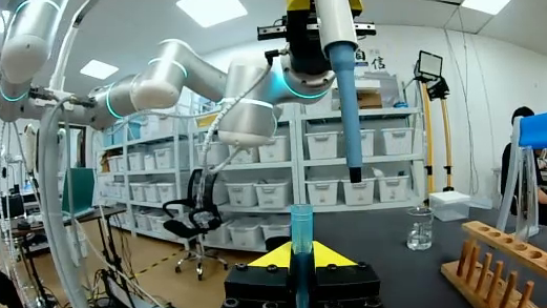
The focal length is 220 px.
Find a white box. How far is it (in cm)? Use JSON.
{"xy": [272, 191], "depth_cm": 195.6}
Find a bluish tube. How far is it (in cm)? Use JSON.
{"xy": [342, 52], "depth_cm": 12.5}
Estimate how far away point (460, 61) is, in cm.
212.9
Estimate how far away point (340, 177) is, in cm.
230.3
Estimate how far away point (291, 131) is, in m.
1.983
